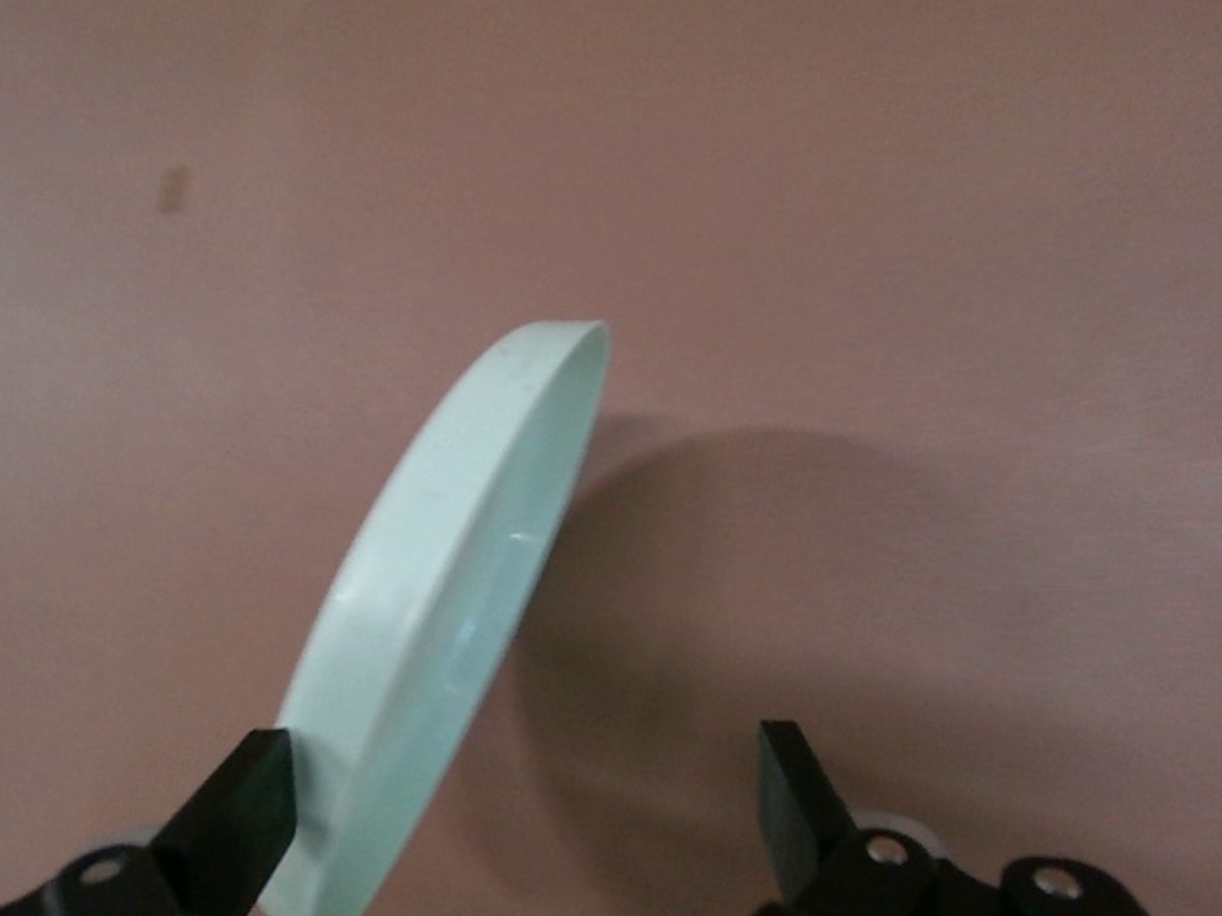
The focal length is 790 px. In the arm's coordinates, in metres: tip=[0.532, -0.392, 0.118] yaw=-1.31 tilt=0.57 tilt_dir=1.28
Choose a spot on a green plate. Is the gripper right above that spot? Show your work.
Green plate: pixel (463, 615)
Going straight down, the gripper lands at: (720, 681)
Gap right in the picture ≈ -0.082 m
Gap up in the picture ≈ 0.023 m
Picture right, in the arm's axes = (cos(yaw), sin(yaw)) = (cos(-1.31), sin(-1.31)) = (0.258, -0.966)
Picture up, in the arm's axes = (-sin(yaw), cos(yaw)) = (0.966, 0.258)
Move = gap right · picture right + gap up · picture up = -0.082 · (0.258, -0.966) + 0.023 · (0.966, 0.258) = (0.001, 0.085) m
Target = tip + move = (0.532, -0.392) + (0.001, 0.085) = (0.533, -0.307) m
Distance to move = √(0.001² + 0.085²) = 0.085 m
Lined up (within 0.02 m)? 0.085 ≥ 0.02, so no
